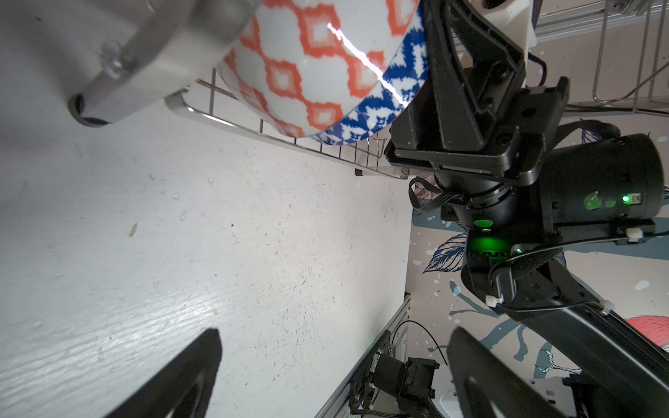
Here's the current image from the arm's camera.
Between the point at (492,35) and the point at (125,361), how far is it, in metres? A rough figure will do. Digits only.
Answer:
0.28
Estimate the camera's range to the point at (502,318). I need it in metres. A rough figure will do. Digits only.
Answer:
0.66
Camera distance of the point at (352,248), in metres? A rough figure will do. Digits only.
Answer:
0.40
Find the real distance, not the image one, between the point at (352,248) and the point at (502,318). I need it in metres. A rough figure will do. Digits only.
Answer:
0.56
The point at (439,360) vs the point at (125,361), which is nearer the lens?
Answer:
point at (125,361)
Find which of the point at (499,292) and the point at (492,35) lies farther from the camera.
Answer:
point at (499,292)
